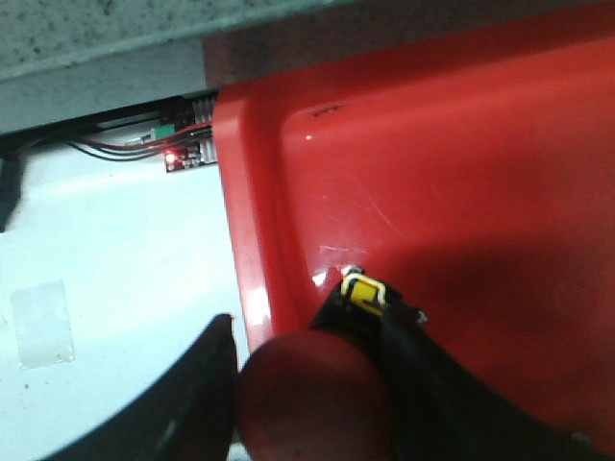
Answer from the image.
[request] From the camera, how far is the red button at (312,398) (cm)? Number only.
[reply] 9.3
[request] I want to know how far the surface at (385,169) is from the camera. Answer in cm. Number only.
[reply] 22.1
[request] Of the surface at (153,191) and the surface at (291,49), which one is farther from the camera?
[reply] surface at (153,191)
[request] The surface at (504,20) and the surface at (479,272): which of them is farther from the lens?
[reply] surface at (479,272)
[request] Is the surface at (262,222) out past 50 centimeters from the camera?
[reply] no
[request] How far away from the viewer does the surface at (515,115) sit (cm)? Number only.
[reply] 21.4
[request] So how far is the surface at (479,272) from the red button at (312,398) (cm)? Number only.
[reply] 14.1
